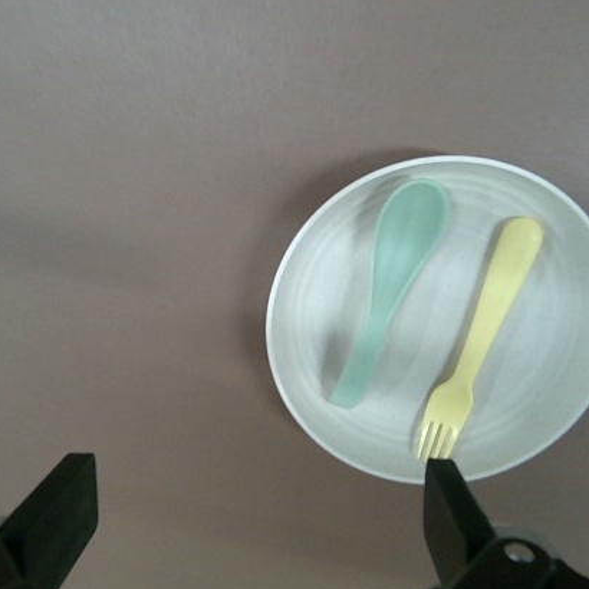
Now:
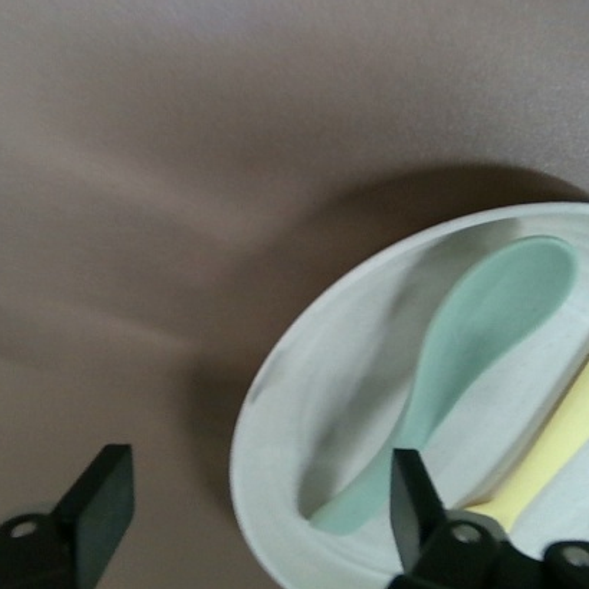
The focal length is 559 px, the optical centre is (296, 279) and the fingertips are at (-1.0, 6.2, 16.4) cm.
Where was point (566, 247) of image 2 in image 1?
[435, 185]
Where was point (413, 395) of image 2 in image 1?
[374, 299]
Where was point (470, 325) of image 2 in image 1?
[397, 246]
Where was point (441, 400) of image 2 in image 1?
[392, 298]
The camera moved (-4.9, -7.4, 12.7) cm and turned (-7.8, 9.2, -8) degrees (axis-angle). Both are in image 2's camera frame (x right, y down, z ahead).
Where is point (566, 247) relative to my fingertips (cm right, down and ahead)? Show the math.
Same point in image 1: (435, 185)
Lens distortion: small
Corrected for the turn = (435, 185) rotated by (7.8, -9.2, 8) degrees = (362, 123)
Disparity in x = 362 - 566 = -204 px
Pixels from centre = 362 - 296 = 66 px
Depth = (focal length · move right - pixels from centre · move ahead) / disparity = (559 · (-4.9) - 66 · 12.7) / (-204) = (-2739.1 - 838.2) / (-204) = -3577.3 / (-204) = 17.5 cm
Right of the camera = (x - centre x) · depth / focal length = (566 - 296) · 17.5 / 559 = 8.5 cm
Down from the camera = (y - centre y) · depth / focal length = (247 - 279) · 17.5 / 559 = -1.0 cm
Offset = (right, down, depth) - fingertips = (8.5, -1.0, 17.5) - (-1.0, 6.2, 16.4) = (9.5, -7.2, 1.1) cm
Between the fingers? no
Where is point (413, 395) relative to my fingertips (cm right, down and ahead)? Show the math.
Same point in image 1: (374, 299)
Lens distortion: small
Corrected for the turn = (374, 299) rotated by (7.8, -9.2, 8) degrees = (286, 227)
Disparity in y = 227 - 395 = -168 px
Pixels from centre = 227 - 279 = -52 px
Depth = (focal length · move down - pixels from centre · move ahead) / disparity = (559 · (-7.4) - (-52) · 12.7) / (-168) = (-4136.6 - (-660.4)) / (-168) = -3476.2 / (-168) = 20.7 cm
Right of the camera = (x - centre x) · depth / focal length = (413 - 296) · 20.7 / 559 = 4.3 cm
Down from the camera = (y - centre y) · depth / focal length = (395 - 279) · 20.7 / 559 = 4.3 cm
Offset = (right, down, depth) - fingertips = (4.3, 4.3, 20.7) - (-1.0, 6.2, 16.4) = (5.3, -1.9, 4.3) cm
Between the fingers? no
